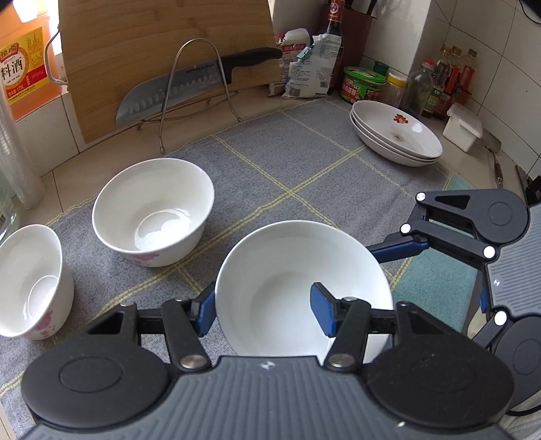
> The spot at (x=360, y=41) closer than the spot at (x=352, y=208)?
Nope
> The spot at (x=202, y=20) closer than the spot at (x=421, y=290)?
Nope
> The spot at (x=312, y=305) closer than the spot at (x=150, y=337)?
Yep
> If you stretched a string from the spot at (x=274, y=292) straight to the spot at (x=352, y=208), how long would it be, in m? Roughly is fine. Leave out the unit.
0.17
